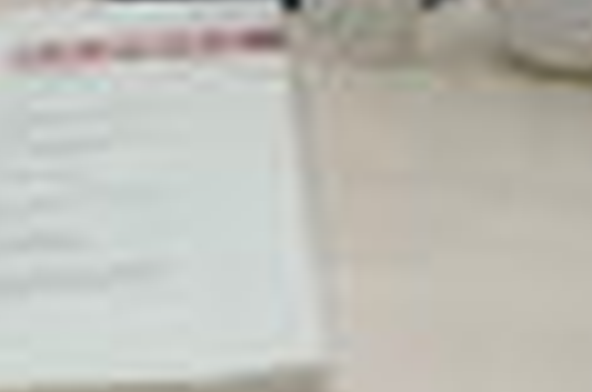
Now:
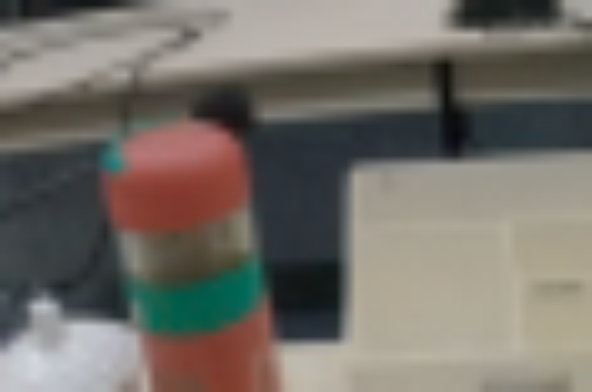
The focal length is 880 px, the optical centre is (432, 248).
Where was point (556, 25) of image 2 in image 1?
out of view
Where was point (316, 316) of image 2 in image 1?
hidden
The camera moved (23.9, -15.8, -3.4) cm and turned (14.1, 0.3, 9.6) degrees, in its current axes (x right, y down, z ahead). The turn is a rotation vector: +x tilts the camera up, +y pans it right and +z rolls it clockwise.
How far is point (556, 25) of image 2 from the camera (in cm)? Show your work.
Same point in image 1: out of view, so can't triangulate
Estimated depth ≈ 153.6 cm
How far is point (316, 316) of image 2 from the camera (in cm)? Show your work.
Same point in image 1: hidden, so can't triangulate
Estimated depth ≈ 213.0 cm
